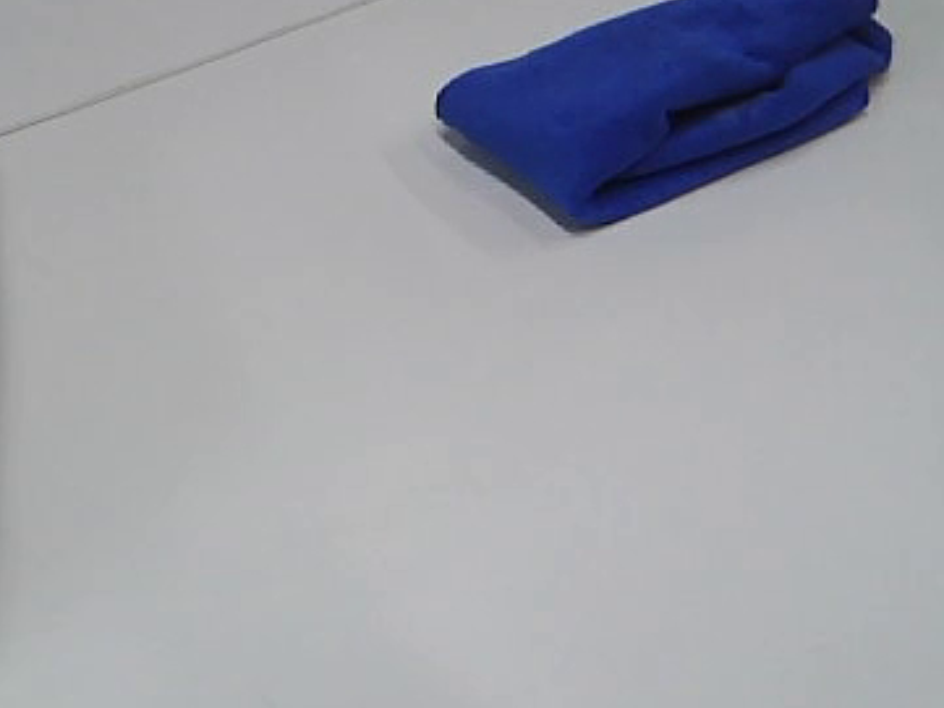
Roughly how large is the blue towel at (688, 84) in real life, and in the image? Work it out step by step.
Actual size: about 17.9 cm
Edges: (497, 166), (875, 6)
Size in pixels = sqrt((875 - 497)^2 + (166 - 6)^2) = 410 px
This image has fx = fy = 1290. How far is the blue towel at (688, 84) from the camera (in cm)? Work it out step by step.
Distance from the camera = focal length * actual size / size in pixels = 1290 * 17.9 / 410 = 56.3 cm
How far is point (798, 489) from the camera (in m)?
0.458
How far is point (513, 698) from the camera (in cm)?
42.1
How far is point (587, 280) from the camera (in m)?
0.548
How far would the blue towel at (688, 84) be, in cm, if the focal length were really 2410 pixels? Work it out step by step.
Distance from the camera = focal length * actual size / size in pixels = 2410 * 17.9 / 410 = 105.2 cm
